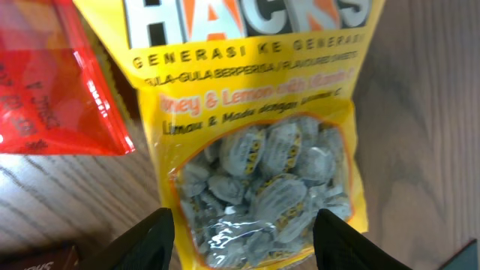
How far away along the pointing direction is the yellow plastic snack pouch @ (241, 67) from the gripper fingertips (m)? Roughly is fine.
0.01
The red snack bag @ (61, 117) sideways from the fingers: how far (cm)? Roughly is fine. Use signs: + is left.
5
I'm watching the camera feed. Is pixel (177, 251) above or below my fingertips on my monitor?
below
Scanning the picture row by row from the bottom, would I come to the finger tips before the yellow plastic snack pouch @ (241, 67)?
yes
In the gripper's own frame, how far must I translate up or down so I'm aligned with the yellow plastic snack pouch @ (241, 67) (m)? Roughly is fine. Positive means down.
-0.06
